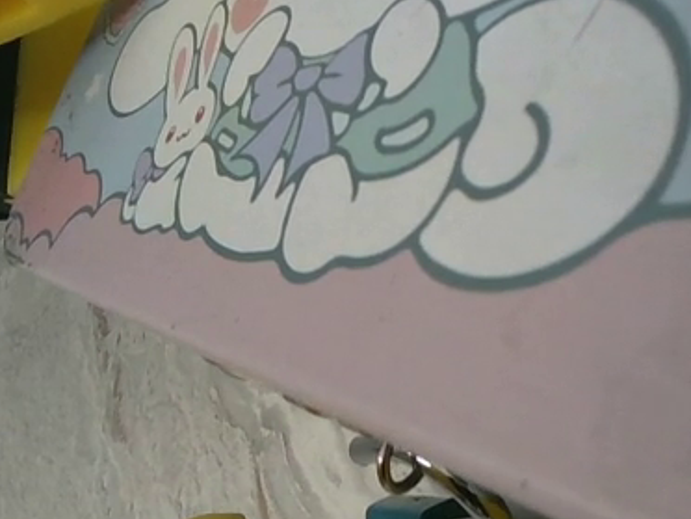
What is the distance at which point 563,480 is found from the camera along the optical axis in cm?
3.5

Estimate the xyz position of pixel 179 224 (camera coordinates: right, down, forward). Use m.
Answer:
(-0.017, -0.004, 0.079)

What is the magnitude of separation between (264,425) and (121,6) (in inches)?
4.05

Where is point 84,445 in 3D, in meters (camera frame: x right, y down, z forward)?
(-0.090, 0.065, 0.260)

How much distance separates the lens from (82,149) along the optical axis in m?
0.117

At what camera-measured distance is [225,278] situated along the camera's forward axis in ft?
0.220

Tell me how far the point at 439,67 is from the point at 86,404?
0.815ft

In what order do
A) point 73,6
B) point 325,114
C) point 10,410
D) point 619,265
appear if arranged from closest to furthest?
point 619,265
point 325,114
point 73,6
point 10,410

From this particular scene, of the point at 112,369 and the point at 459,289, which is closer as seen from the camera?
the point at 459,289

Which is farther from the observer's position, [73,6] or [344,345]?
[73,6]

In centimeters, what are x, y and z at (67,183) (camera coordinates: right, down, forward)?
(-4.3, -1.2, 11.7)

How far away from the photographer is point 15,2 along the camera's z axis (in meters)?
0.120

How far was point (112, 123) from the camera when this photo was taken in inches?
4.29

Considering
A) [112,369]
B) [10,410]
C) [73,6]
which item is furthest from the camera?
[10,410]

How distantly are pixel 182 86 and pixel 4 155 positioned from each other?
9.6cm

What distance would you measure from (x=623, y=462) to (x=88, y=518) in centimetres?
23.6

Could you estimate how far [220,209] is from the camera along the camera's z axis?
7.3 centimetres

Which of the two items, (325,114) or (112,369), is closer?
(325,114)

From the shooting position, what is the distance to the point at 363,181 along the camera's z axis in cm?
5.6

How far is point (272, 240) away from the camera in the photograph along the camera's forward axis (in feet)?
0.207

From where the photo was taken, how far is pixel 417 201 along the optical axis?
1.99 inches
